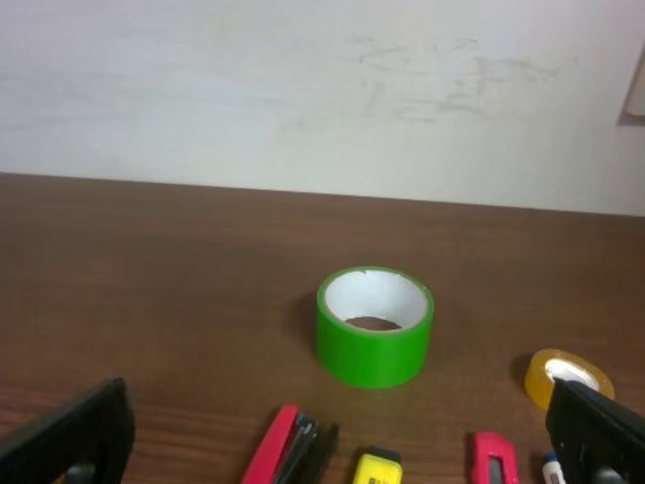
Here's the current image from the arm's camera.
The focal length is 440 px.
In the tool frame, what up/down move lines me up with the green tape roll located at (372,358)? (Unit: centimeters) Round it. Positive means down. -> +13
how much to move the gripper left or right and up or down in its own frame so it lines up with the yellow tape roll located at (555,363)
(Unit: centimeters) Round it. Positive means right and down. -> +16, +15
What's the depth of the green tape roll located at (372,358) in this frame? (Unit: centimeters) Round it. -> 30
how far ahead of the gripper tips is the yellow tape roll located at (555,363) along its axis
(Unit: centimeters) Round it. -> 19
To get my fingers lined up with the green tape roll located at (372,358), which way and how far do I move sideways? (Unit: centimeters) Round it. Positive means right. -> +2
